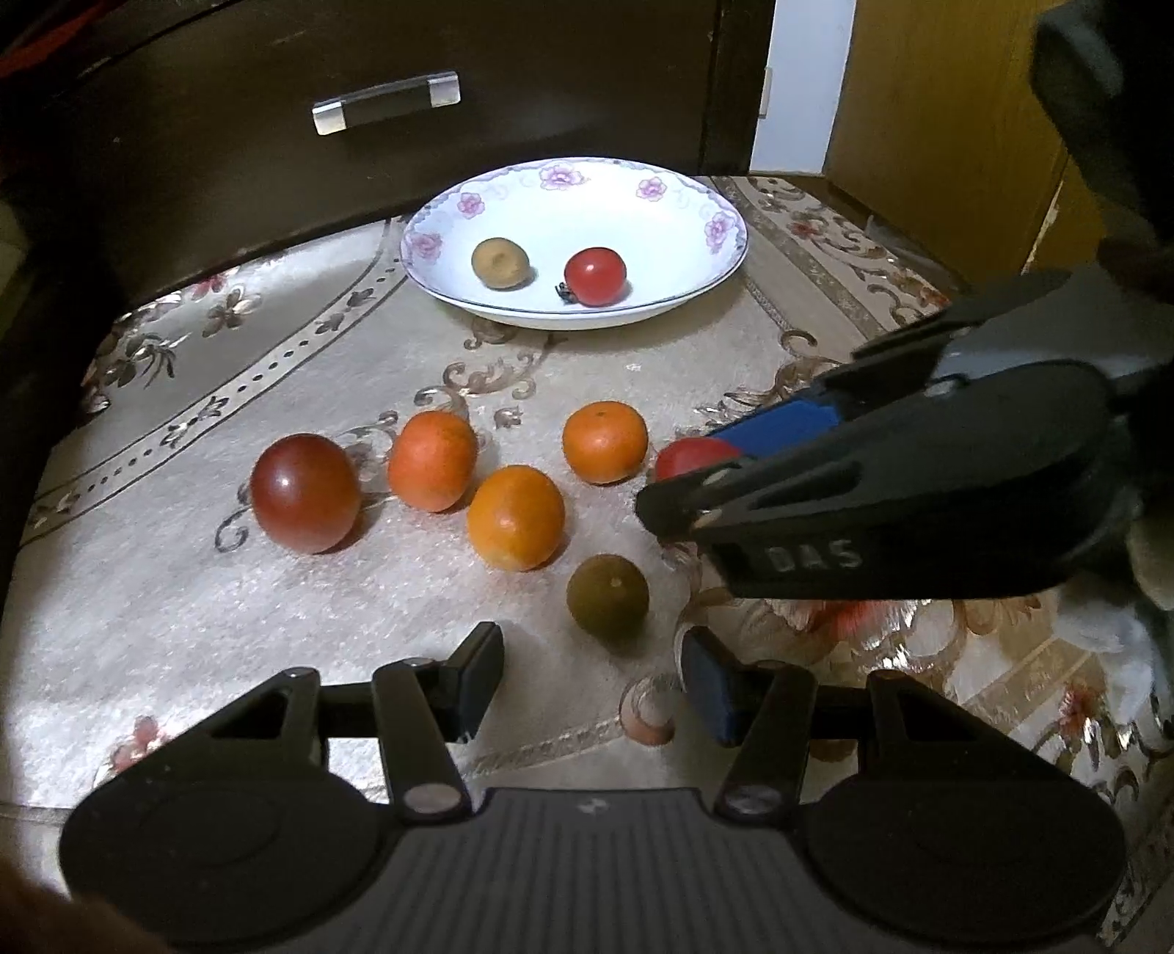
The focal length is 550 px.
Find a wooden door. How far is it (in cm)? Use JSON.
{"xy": [954, 110], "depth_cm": 47.3}
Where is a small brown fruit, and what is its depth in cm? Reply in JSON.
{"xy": [501, 263], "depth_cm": 24.7}
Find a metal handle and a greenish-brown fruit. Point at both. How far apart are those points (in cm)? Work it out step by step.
Metal handle: at (386, 102), depth ≈ 23.5 cm
Greenish-brown fruit: at (608, 599), depth ≈ 15.1 cm
Gap across the image ≈ 28.8 cm
Depth gap = 23.5 − 15.1 = 8.4 cm
Straight-line distance = √(gap across the image² + depth gap²) = √(28.8² + 8.4²) = 30.0 cm
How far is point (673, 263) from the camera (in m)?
0.270
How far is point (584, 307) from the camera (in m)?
0.248
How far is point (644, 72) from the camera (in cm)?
27.9
